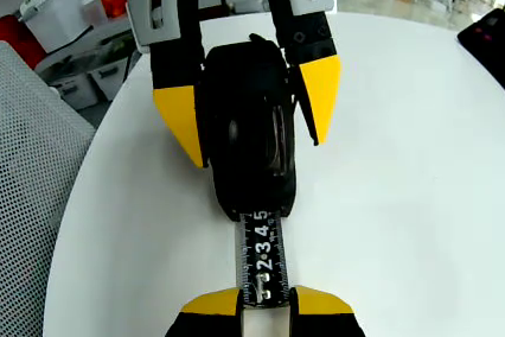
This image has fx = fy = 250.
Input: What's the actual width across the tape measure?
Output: Around 24 millimeters.
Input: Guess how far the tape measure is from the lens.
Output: Around 119 millimeters.
